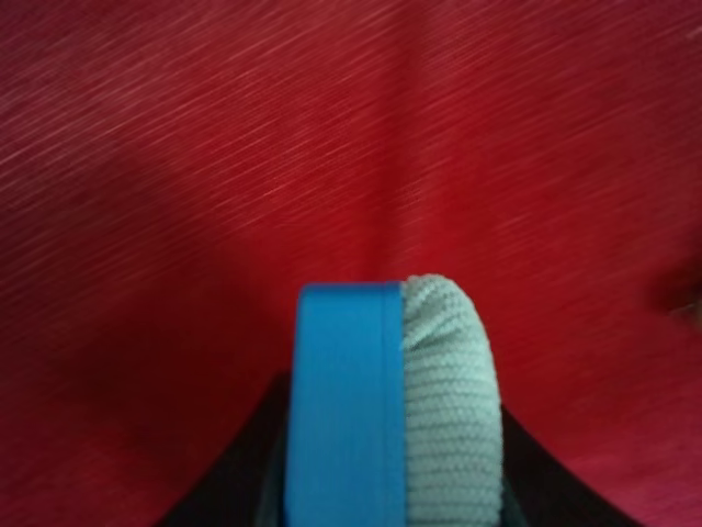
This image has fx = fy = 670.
Figure out whether the spot at pixel (122, 192) or the eraser at (395, 405) is nearer the camera.
The eraser at (395, 405)

Figure out whether the spot at pixel (483, 195) or the spot at pixel (414, 347) is nearer the camera.
The spot at pixel (414, 347)

Figure out whether the spot at pixel (364, 480) or the spot at pixel (124, 417) is nearer the camera.
The spot at pixel (364, 480)

